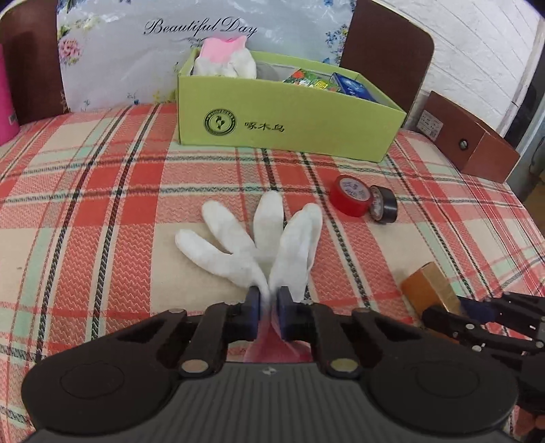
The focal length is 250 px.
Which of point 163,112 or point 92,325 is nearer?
point 92,325

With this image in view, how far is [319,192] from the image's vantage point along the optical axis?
266mm

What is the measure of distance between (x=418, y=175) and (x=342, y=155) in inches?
5.60

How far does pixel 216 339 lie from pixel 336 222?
19.3cm

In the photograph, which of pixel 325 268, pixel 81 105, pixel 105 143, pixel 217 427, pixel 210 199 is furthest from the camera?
pixel 81 105

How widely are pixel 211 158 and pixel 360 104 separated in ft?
0.61

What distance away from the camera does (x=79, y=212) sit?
0.19 metres

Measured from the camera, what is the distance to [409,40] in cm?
33.0

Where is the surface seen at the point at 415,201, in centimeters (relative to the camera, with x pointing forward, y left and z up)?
(30.5, -20.1, 3.9)

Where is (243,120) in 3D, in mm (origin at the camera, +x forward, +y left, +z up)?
(261, 29, 122)

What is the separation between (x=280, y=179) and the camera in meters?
0.27

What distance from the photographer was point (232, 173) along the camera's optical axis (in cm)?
25.8

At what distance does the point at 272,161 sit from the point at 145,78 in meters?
0.27

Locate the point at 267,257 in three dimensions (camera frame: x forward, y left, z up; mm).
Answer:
(179, 1, -19)

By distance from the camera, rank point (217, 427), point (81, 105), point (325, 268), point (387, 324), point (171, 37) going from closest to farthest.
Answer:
1. point (217, 427)
2. point (387, 324)
3. point (325, 268)
4. point (171, 37)
5. point (81, 105)

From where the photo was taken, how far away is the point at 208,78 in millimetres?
215

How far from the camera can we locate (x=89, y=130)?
271mm

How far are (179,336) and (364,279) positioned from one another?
16.9cm

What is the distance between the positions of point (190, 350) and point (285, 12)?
43.6 centimetres

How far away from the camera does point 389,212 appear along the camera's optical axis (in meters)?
0.24

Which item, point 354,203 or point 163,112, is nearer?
point 354,203

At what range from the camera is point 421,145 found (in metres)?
0.43

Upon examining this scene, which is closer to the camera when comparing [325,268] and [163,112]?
[325,268]
